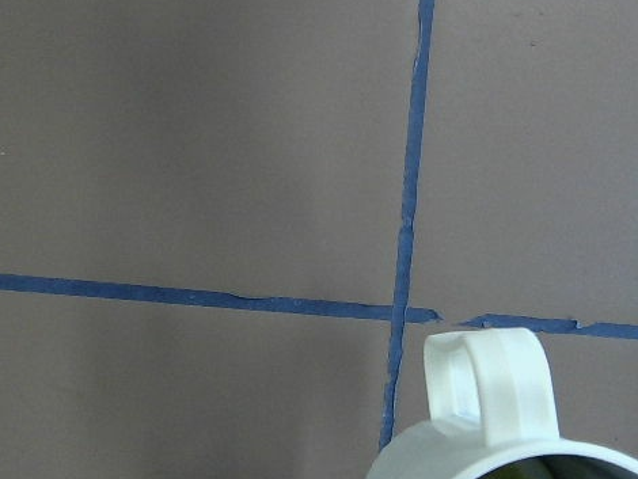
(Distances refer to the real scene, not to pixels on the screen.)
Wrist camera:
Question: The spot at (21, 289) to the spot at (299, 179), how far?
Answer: About 18 cm apart.

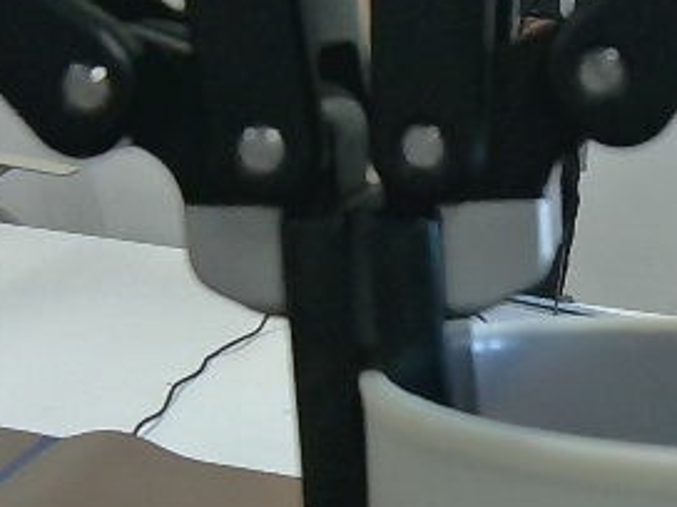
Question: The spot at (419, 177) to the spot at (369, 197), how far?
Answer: About 1 cm apart.

